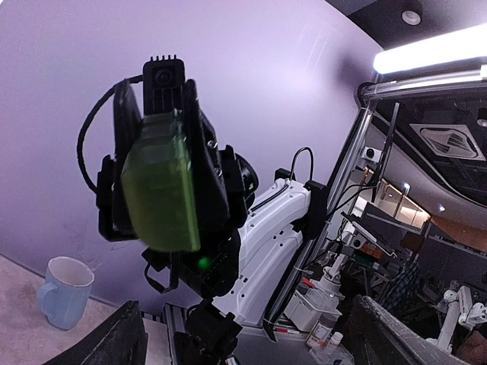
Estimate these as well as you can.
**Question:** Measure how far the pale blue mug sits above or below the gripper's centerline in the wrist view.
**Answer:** It's 21.0 cm down.

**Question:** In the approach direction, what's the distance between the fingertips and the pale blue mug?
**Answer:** Looks like 15.1 cm.

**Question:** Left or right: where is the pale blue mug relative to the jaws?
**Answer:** Left, no doubt.

